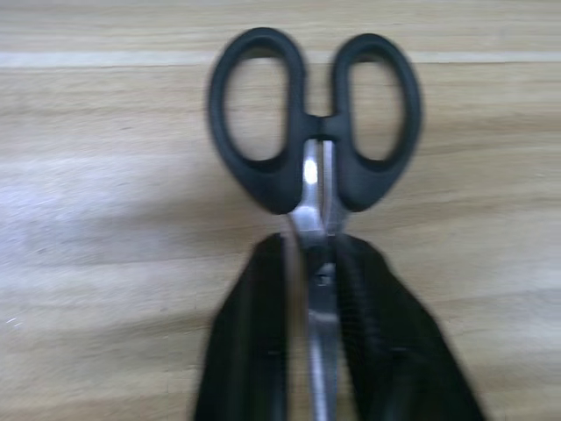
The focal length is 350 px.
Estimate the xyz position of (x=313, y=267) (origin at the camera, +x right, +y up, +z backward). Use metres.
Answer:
(0.009, -0.016, -0.098)

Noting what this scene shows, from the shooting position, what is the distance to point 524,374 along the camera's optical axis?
4.69 inches

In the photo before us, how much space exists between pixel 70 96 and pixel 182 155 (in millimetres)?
36

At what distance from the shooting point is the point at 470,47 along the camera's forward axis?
4.54 inches

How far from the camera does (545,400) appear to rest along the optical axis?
0.120m

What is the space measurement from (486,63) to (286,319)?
0.111 meters

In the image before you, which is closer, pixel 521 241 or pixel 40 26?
pixel 40 26

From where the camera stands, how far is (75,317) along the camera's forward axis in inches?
3.92

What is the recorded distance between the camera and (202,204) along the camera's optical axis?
10.4 cm

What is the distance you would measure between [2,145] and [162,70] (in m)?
0.050

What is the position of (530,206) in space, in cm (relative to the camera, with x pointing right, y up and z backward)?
(8.7, 0.2, -11.9)

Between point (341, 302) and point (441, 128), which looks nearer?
point (341, 302)

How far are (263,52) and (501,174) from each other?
89 millimetres

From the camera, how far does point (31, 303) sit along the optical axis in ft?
0.321

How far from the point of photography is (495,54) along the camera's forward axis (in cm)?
11.7

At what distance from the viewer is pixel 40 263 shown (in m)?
0.098

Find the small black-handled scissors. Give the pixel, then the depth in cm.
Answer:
[315, 123], 9.7 cm
